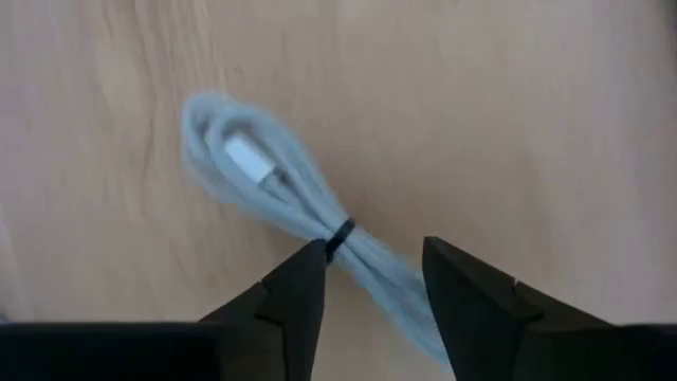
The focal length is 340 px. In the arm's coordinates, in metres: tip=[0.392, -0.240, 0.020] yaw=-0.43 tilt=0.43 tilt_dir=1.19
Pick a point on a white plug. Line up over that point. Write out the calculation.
White plug: at (243, 149)
Spot straight below the gripper: (371, 248)
Error right in the picture ≈ -0.046 m
Error up in the picture ≈ 0.035 m
Picture right, in the arm's axes = (cos(yaw), sin(yaw)) = (cos(-0.43), sin(-0.43)) = (0.909, -0.417)
Picture up, in the arm's axes = (-sin(yaw), cos(yaw)) = (0.417, 0.909)
Move = error right × picture right + error up × picture up = -0.046 × (0.909, -0.417) + 0.035 × (0.417, 0.909) = (-0.027, 0.051) m
Goal = tip + move = (0.392, -0.240) + (-0.027, 0.051) = (0.365, -0.189) m
Length of the move = √((-0.027)² + 0.051²) = 0.058 m
Lined up before the move (within 0.02 m)? 0.058 ≥ 0.02, so no
